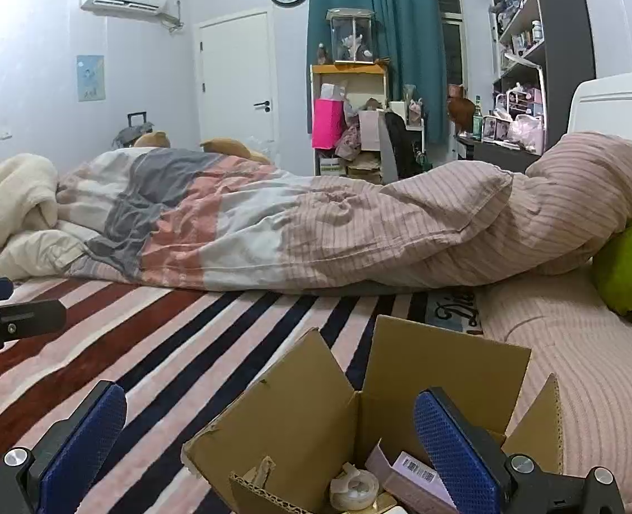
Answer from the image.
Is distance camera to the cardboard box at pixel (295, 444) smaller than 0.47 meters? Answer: yes
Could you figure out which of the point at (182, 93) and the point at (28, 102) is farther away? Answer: Measured from the camera, the farther of the point at (182, 93) and the point at (28, 102) is the point at (182, 93).
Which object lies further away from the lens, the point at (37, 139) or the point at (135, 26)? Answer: Comparing the point at (135, 26) and the point at (37, 139), the more distant object is the point at (135, 26).
